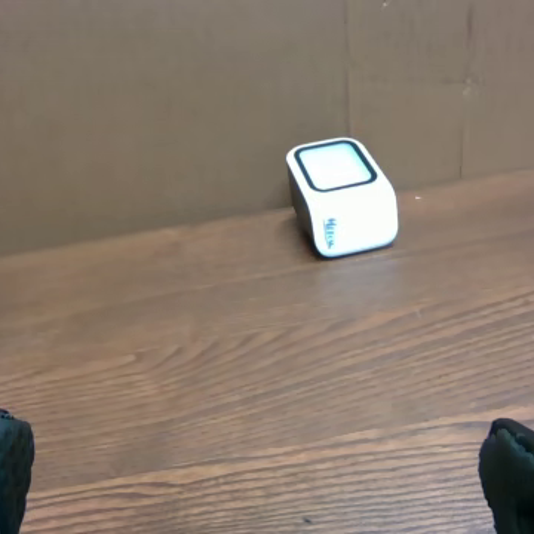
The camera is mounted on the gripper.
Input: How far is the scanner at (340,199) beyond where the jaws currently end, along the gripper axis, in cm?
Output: 37.9 cm
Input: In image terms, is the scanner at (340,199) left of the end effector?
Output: no
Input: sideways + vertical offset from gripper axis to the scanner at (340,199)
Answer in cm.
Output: right: 8.6 cm, down: 7.4 cm
